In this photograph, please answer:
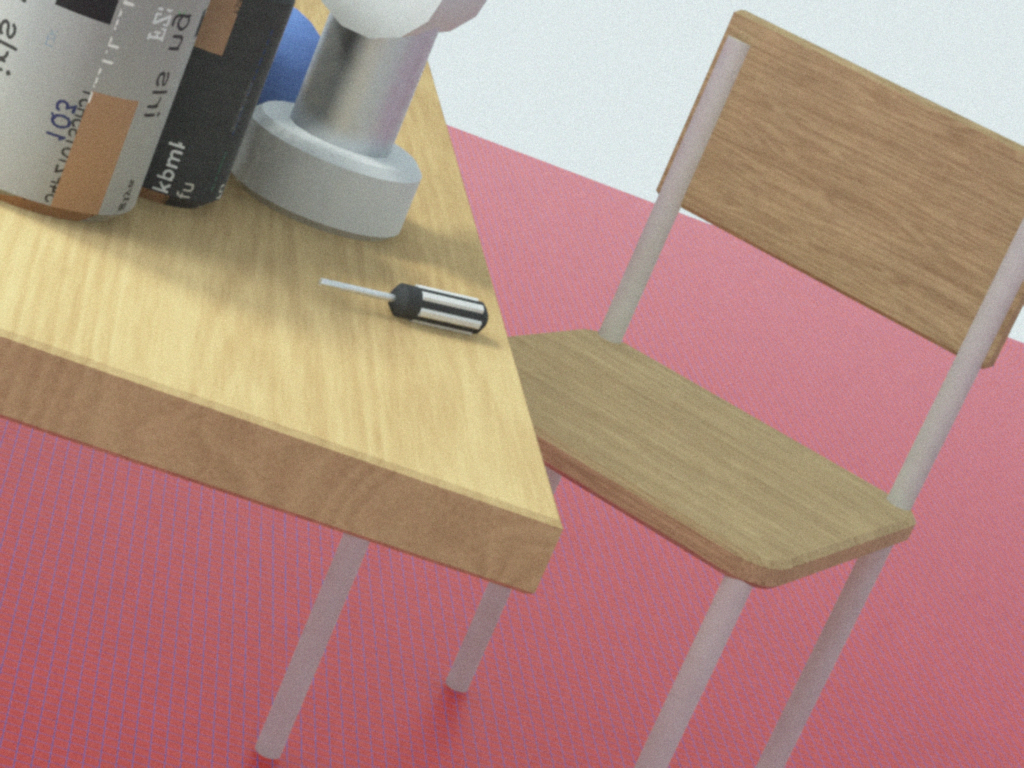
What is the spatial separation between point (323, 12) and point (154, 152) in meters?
0.59

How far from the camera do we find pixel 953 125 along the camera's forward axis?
7.894 ft

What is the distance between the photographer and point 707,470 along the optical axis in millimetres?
2304

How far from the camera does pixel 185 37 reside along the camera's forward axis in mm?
898

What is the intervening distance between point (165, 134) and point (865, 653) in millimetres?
2582

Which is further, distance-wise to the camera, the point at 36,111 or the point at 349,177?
the point at 349,177

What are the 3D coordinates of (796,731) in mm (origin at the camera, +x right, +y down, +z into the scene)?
(307, 375, 2530)

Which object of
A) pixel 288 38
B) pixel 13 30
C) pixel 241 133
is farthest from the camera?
pixel 288 38

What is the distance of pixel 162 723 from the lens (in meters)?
2.38

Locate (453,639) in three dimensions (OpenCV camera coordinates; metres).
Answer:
(-0.072, 0.313, 2.869)

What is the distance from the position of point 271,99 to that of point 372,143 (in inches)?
3.45

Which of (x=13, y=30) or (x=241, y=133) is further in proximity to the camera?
(x=241, y=133)

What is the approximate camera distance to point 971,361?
2.40 m

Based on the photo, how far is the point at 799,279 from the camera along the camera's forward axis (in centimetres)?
566.2

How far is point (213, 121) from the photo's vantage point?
3.162ft

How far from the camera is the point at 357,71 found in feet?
3.38

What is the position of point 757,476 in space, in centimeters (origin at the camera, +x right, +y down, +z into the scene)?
(24.7, 9.3, 235.3)

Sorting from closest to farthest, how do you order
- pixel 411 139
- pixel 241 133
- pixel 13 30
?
pixel 13 30 → pixel 241 133 → pixel 411 139

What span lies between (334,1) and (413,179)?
0.09 m

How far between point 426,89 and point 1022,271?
1.10 metres

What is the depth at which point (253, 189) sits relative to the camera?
3.403 feet

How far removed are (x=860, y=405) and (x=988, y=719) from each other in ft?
4.80
